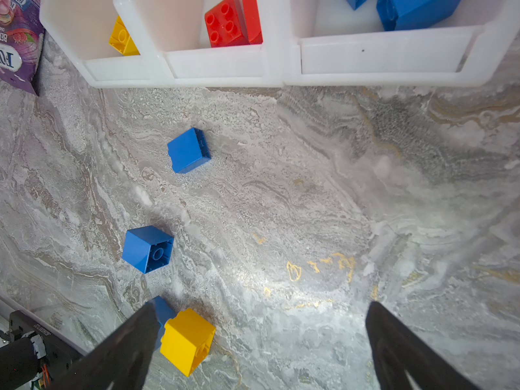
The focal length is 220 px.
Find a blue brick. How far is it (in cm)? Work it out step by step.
Pixel: (187, 149)
Endpoints: (179, 135), (197, 166)
Size in the image = sqrt((197 - 179)**2 + (166 - 135)**2) = 36 px
Actual size ~ 3.5 cm
Distance = focal length * actual size / size in the image = 220 * 3.5 / 36 = 21.4 cm
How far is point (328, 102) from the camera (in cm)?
18.3
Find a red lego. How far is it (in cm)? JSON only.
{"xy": [222, 17], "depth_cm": 19.7}
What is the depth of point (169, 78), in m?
0.20
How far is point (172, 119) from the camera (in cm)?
25.1
